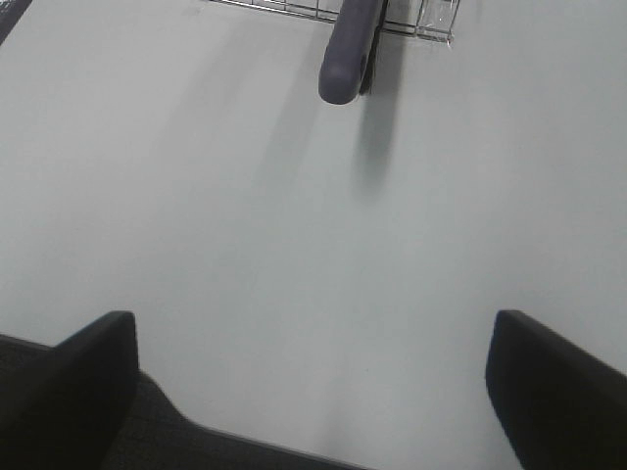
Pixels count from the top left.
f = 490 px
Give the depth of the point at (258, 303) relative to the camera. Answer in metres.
0.352

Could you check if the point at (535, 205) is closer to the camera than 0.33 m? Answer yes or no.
no

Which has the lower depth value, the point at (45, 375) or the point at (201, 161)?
point at (45, 375)

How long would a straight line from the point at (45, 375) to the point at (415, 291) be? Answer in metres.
0.309

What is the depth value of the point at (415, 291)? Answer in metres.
0.368

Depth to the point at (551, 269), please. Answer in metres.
0.388

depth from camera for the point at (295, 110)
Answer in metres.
0.463

